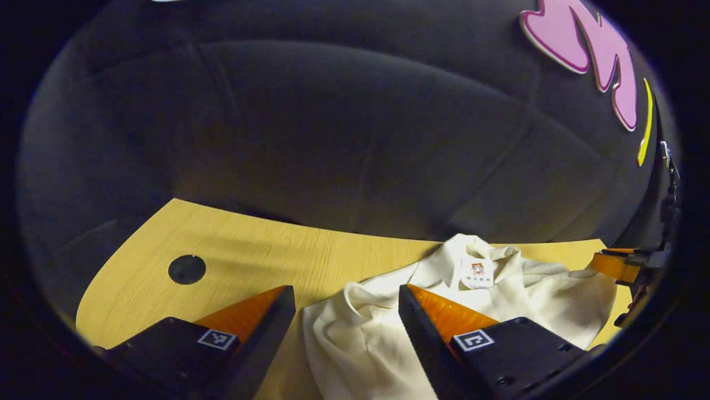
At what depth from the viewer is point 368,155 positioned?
0.243 m

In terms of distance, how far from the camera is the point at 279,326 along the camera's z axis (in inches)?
3.80

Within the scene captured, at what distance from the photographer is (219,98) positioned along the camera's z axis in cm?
19.3

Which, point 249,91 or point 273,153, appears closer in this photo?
point 249,91

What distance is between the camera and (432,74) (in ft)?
0.555

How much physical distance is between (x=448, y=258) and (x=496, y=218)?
11.0 centimetres

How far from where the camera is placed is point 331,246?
1.065 ft

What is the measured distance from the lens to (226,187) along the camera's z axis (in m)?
0.300

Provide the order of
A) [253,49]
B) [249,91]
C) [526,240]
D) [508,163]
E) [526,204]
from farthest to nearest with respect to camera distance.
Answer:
[526,240], [526,204], [508,163], [249,91], [253,49]

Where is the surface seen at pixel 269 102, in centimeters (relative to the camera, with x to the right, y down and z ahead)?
(-8.9, -11.5, 20.0)

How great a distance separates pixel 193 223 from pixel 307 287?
0.224 metres

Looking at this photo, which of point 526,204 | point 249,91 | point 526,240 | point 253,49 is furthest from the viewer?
point 526,240

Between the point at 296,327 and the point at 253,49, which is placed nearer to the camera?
the point at 253,49

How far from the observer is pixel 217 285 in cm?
21.7

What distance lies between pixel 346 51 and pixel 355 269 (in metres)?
0.294

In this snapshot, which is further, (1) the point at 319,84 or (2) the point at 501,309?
(2) the point at 501,309

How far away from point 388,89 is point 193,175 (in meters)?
0.315

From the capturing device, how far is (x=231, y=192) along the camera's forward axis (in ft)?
1.007

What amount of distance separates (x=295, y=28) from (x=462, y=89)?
17.4 cm

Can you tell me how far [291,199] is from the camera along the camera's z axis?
0.306 metres

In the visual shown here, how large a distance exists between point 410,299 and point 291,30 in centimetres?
25.9

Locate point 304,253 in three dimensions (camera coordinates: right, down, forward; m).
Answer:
(-0.071, 0.086, 0.303)

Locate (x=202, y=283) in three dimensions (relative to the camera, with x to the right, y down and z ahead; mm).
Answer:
(-189, 123, 213)
